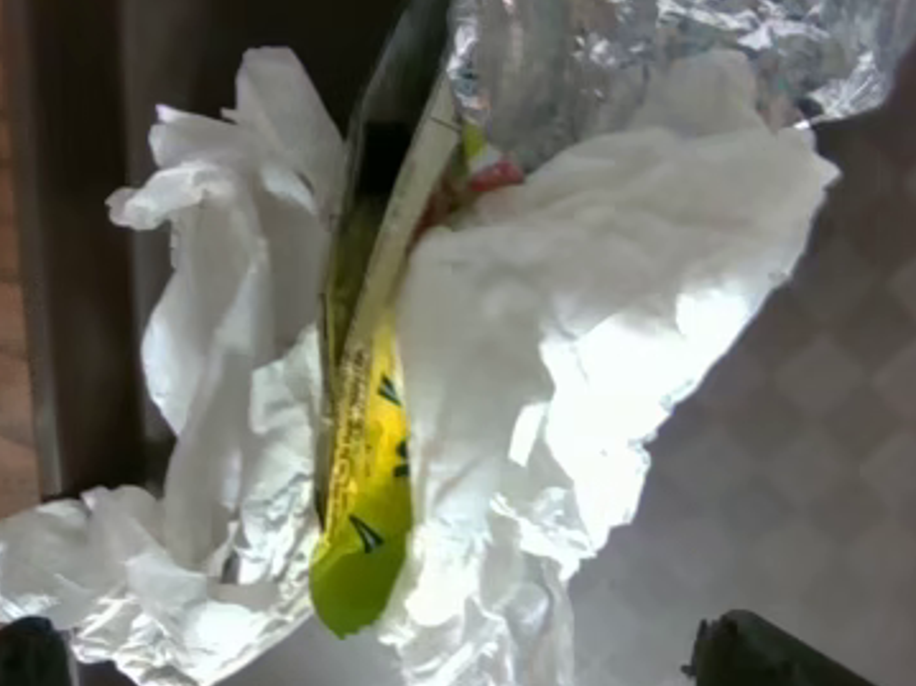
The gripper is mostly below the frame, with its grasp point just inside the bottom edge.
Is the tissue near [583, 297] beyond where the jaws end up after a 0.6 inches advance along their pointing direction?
Yes

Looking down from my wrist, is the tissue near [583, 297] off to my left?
No

